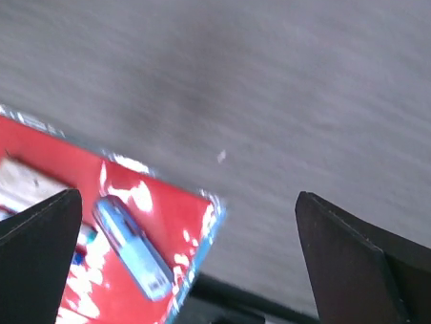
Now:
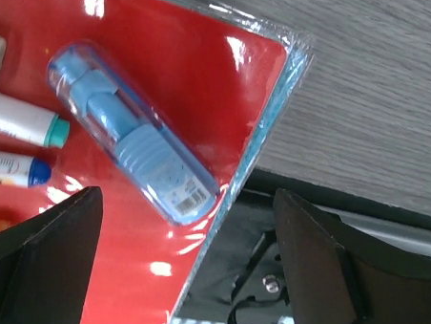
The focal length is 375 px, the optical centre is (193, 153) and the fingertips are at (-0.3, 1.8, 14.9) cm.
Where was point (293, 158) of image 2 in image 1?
[225, 269]
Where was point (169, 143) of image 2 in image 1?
[149, 251]
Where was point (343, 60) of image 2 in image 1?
[248, 212]
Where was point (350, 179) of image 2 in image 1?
[265, 287]
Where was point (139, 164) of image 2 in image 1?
[131, 260]
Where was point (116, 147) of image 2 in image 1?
[121, 250]
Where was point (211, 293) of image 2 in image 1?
out of view
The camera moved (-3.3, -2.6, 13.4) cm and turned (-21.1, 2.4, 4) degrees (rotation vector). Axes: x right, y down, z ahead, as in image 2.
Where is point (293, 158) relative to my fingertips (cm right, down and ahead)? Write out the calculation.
Same point in image 1: (225, 269)
Lens distortion: small
With the camera's turn undone = (225, 269) rotated by (21.1, -2.4, -4) degrees = (211, 125)
Shift in x = 211 - 293 = -82 px
Pixels from centre = 211 - 193 = 18 px
Depth = (focal length * move right - pixels from centre * move ahead) / shift = (375 * (-3.3) - 18 * 13.4) / (-82) = (-1237.5 - 241.2) / (-82) = -1478.7 / (-82) = 18.0 cm
Right of the camera = (x - centre x) * depth / focal length = (293 - 193) * 18.0 / 375 = 4.8 cm
Down from the camera = (y - centre y) * depth / focal length = (158 - 153) * 18.0 / 375 = 0.2 cm
Offset = (right, down, depth) - fingertips = (4.8, 0.2, 18.0) - (-0.3, 1.8, 14.9) = (5.1, -1.6, 3.1) cm
Between the fingers? no
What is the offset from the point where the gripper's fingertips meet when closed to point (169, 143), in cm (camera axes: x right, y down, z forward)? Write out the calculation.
Same point in image 1: (149, 251)
Lens distortion: small
With the camera's turn undone = (149, 251) rotated by (21.1, -2.4, -4) degrees = (136, 114)
Shift in x = 136 - 169 = -33 px
Pixels from centre = 136 - 193 = -57 px
Depth = (focal length * move right - pixels from centre * move ahead) / shift = (375 * (-3.3) - (-57) * 13.4) / (-33) = (-1237.5 - (-763.8)) / (-33) = -473.7 / (-33) = 14.4 cm
Right of the camera = (x - centre x) * depth / focal length = (169 - 193) * 14.4 / 375 = -0.9 cm
Down from the camera = (y - centre y) * depth / focal length = (143 - 153) * 14.4 / 375 = -0.4 cm
Offset = (right, down, depth) - fingertips = (-0.9, -0.4, 14.4) - (-0.3, 1.8, 14.9) = (-0.6, -2.2, -0.5) cm
Between the fingers? maybe
